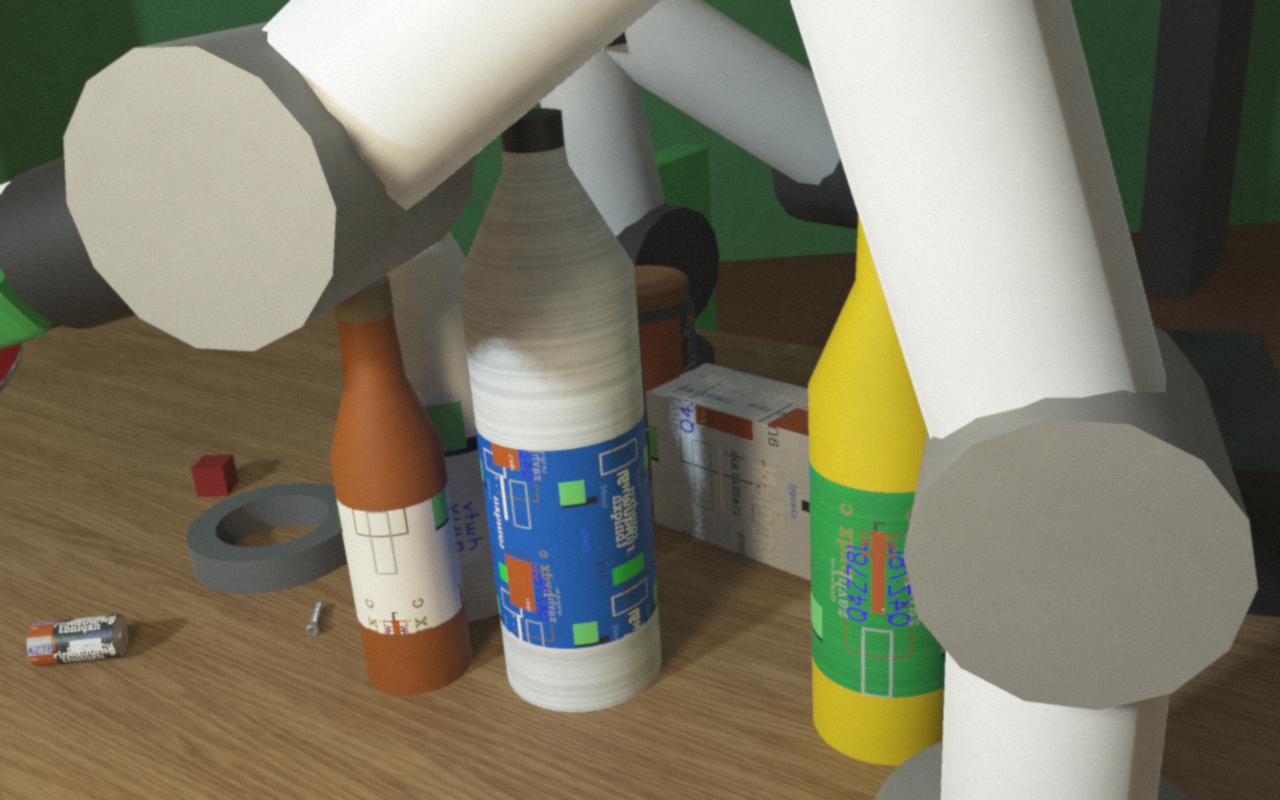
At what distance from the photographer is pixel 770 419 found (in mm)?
756

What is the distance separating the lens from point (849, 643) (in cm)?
58.4

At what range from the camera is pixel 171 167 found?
417mm

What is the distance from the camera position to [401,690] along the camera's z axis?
0.681 metres

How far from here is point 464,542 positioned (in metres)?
0.729

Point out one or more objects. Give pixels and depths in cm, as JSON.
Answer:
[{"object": "bolt", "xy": [314, 622], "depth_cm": 74.5}]

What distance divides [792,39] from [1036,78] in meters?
3.178

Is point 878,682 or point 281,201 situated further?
point 878,682

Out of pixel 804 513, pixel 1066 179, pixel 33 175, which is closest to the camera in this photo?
pixel 1066 179

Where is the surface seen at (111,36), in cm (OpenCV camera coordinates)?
(-144.7, -99.5, 334.7)

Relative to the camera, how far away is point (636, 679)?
2.180 ft

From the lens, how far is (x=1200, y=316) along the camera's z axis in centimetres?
292.5

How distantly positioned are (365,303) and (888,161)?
314 millimetres

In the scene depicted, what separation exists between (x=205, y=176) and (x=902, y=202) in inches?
9.15

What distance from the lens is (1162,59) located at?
2.882 metres

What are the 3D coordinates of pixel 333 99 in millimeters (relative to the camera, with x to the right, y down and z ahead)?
(-103, -101, 412)

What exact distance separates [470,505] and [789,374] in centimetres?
44.8

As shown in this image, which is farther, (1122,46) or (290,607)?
(1122,46)
